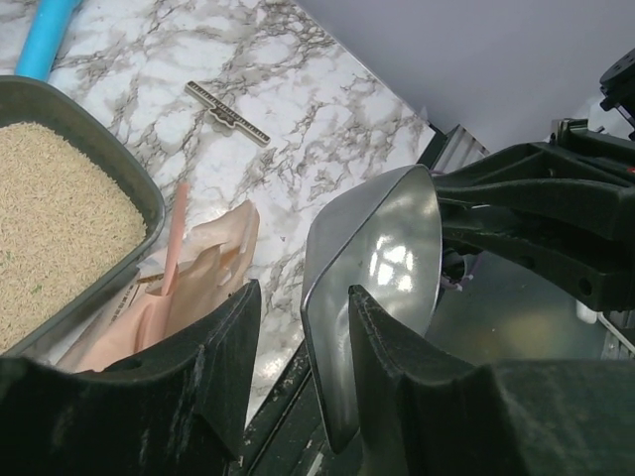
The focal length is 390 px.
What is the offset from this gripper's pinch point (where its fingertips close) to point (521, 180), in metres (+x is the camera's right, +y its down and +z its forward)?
(0.107, -0.050, 0.045)

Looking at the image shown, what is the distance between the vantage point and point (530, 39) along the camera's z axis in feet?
2.103

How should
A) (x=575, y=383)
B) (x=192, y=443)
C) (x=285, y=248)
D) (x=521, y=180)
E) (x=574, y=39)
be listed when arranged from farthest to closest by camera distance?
(x=574, y=39), (x=285, y=248), (x=521, y=180), (x=192, y=443), (x=575, y=383)

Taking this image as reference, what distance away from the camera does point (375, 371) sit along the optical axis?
73 mm

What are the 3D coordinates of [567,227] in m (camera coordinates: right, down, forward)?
(0.128, -0.008, 0.200)

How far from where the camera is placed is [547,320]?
2.432 feet

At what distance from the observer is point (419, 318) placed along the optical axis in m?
0.193

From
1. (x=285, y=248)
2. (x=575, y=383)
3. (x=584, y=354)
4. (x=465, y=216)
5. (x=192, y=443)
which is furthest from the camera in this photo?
(x=584, y=354)

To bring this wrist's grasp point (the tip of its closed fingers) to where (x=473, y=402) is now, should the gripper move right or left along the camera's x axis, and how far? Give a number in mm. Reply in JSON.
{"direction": "right", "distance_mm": 21}

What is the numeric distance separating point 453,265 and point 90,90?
24.66 inches

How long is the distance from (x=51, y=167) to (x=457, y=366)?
0.543 meters

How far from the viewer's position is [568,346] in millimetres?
741

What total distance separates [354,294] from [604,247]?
5.21 inches

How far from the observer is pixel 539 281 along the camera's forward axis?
770 millimetres

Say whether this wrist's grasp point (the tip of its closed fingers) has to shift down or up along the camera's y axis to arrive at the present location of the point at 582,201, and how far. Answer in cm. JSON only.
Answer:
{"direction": "up", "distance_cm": 3.7}

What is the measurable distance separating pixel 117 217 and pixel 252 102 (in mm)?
287

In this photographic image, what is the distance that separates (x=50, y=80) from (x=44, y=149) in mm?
108

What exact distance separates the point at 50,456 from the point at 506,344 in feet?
2.452

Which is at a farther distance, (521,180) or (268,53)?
(268,53)

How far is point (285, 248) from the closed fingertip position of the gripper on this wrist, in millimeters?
425

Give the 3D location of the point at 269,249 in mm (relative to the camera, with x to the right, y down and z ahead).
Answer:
(-73, 10, 561)

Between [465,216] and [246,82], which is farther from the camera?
[246,82]

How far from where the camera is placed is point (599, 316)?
0.791m

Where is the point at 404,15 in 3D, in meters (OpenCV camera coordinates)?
(0.156, -0.422, 0.715)

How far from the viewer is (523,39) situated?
2.123 ft

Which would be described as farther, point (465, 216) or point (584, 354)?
point (584, 354)

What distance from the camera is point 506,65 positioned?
2.267 feet
